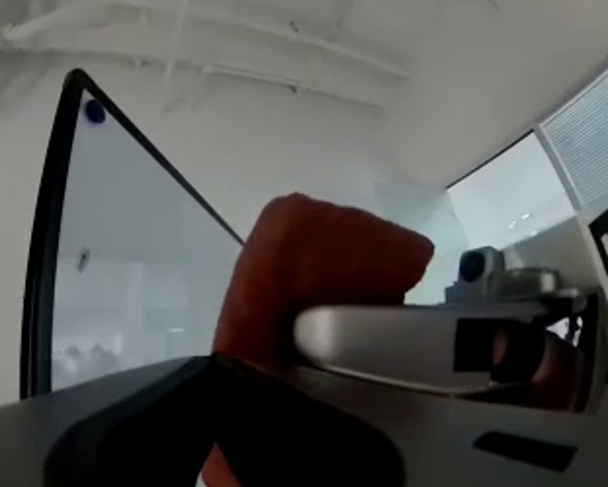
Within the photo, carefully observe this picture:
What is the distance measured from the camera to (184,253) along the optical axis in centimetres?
45.4

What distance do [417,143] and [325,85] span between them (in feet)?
3.482

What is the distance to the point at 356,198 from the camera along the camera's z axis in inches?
93.91

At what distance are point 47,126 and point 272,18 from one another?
1.873 metres

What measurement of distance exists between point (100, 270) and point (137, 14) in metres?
2.228

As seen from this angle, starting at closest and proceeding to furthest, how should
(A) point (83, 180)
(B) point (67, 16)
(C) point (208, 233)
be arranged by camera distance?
(A) point (83, 180)
(C) point (208, 233)
(B) point (67, 16)

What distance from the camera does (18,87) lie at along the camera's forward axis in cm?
123.5

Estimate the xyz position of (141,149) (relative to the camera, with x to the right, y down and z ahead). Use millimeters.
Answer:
(-227, -135, 362)

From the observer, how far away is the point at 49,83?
1379mm

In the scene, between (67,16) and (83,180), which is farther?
(67,16)

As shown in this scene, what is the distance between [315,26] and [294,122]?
831mm

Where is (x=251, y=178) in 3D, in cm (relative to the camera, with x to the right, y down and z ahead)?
(-34.6, -43.9, 195.6)

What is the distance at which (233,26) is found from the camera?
1827 mm

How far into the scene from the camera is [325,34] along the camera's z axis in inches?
86.97

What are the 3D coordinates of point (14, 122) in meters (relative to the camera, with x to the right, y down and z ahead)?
(-1.786, -0.765, 1.175)

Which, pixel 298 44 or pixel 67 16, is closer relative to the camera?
pixel 67 16

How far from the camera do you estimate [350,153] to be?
2603mm

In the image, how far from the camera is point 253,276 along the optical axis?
0.395 ft

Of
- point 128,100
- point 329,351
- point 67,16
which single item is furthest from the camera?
point 128,100

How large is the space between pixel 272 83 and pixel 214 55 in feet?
2.549

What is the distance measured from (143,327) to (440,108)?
2.960 metres

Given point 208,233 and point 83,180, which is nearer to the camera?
point 83,180

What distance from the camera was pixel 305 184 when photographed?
217.5 cm
